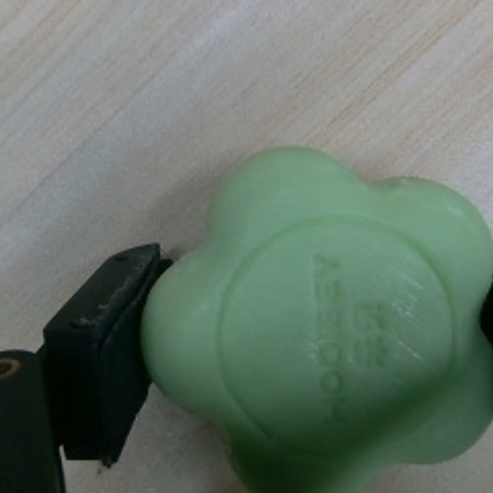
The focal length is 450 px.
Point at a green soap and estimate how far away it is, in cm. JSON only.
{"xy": [315, 344], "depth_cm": 7.0}
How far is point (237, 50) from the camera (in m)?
0.106
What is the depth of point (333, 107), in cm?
10.7
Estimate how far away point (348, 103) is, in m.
0.107
